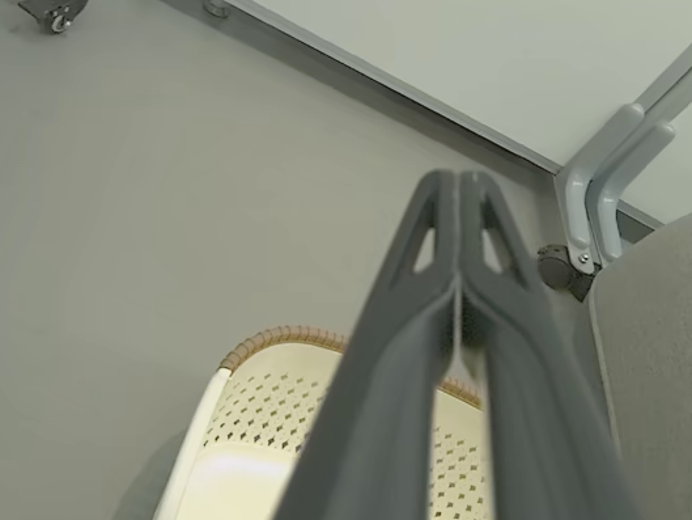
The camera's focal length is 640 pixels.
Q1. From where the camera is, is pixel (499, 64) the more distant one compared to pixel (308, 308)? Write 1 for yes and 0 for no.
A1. 1

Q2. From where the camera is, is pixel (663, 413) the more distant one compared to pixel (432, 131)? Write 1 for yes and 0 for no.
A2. 0

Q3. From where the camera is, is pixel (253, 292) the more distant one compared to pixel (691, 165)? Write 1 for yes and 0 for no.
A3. 0

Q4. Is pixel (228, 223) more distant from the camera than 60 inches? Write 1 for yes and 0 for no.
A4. 0

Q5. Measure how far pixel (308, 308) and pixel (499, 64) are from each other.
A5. Straight line: 17.5 inches.

